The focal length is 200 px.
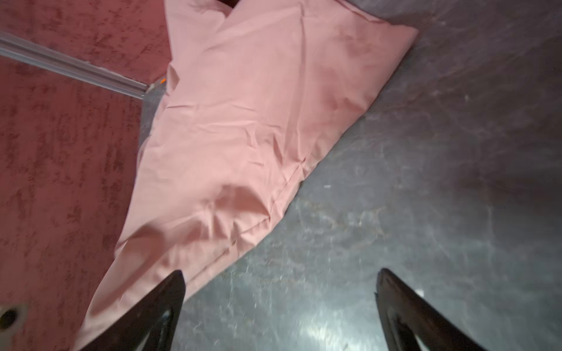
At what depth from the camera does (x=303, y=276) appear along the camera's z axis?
0.637 feet

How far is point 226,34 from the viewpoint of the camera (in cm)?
25.0

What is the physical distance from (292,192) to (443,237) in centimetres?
12.1

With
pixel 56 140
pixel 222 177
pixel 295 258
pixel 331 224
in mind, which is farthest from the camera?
pixel 56 140

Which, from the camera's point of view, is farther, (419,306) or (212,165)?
(212,165)

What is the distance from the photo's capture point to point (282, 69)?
215mm

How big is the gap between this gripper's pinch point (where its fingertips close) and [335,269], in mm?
101

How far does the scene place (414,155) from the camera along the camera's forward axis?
0.471 ft

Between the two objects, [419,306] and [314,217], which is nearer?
[419,306]

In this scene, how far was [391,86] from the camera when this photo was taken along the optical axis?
0.515 ft

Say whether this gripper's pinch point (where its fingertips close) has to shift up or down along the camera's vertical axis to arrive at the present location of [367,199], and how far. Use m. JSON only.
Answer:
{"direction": "up", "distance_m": 0.029}

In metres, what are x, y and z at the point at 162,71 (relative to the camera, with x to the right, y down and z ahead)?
(-0.292, -0.237, 0.501)

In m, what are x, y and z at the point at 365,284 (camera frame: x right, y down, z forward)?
(0.071, 0.085, 0.158)

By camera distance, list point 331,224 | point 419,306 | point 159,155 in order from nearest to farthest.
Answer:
point 419,306, point 331,224, point 159,155

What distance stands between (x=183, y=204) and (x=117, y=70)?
459mm

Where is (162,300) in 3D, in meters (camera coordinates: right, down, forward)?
(-0.046, 0.048, 0.078)

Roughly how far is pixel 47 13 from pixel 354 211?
56.4 cm

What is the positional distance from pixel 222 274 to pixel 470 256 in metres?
0.265

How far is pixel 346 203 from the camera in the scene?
0.568ft

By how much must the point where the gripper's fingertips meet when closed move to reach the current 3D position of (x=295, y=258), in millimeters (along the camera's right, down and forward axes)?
(20, 33, 108)

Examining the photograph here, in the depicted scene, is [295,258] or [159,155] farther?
[159,155]

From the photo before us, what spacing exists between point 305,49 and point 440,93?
12.4 cm

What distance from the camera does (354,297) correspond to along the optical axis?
6.40 inches

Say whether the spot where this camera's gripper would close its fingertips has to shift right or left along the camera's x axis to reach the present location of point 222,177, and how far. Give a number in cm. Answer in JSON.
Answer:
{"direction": "left", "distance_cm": 7.2}

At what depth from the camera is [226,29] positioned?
24.8 cm

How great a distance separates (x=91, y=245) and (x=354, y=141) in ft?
2.310

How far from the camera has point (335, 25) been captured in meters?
0.186
